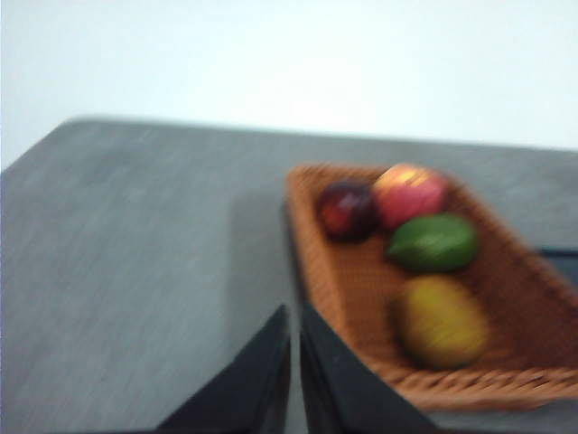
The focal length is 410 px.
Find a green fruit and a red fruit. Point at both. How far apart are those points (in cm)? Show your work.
Green fruit: at (438, 243), depth ≈ 35.5 cm
Red fruit: at (346, 207), depth ≈ 38.5 cm
Difference across the image ≈ 8.2 cm
Depth difference = 38.5 - 35.5 = 3.0 cm
Straight-line distance = √(difference across the image² + depth difference²) = √(8.2² + 3.0²) = 8.7 cm
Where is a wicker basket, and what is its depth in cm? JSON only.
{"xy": [538, 359], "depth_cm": 29.3}
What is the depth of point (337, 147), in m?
0.692
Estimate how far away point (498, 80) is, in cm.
72.3
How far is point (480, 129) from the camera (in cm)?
77.0
